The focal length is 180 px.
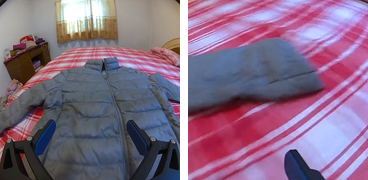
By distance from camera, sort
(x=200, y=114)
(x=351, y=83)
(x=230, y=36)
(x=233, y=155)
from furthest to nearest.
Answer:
(x=230, y=36)
(x=351, y=83)
(x=200, y=114)
(x=233, y=155)

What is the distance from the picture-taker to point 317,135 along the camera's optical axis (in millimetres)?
208

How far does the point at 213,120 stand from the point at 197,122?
2.3 centimetres

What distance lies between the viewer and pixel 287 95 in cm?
24.8

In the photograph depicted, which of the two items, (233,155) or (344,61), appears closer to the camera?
(233,155)

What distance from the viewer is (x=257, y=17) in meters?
0.467

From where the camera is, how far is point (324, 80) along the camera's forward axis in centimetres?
27.7

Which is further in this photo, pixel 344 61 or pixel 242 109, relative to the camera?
pixel 344 61

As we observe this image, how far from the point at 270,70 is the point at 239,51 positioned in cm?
7.7

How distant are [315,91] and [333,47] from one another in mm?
133

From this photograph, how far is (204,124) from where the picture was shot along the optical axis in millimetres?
221

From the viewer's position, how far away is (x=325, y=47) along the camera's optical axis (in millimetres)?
343

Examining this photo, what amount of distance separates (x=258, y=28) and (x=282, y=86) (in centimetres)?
22.4

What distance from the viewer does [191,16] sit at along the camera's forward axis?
0.547 m

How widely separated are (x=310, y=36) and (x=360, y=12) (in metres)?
0.264

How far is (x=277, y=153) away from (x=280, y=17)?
0.367m

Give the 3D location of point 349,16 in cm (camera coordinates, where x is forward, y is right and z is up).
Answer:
(45.7, 21.4, 20.2)

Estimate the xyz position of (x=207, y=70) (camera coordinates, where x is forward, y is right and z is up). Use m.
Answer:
(0.273, -0.112, 0.033)

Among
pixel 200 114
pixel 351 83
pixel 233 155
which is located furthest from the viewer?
pixel 351 83

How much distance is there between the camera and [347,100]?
246 mm

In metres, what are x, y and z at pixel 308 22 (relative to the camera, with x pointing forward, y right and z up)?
(0.424, 0.084, 0.163)

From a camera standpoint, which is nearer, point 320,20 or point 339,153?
point 339,153

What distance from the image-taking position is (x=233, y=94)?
9.27 inches
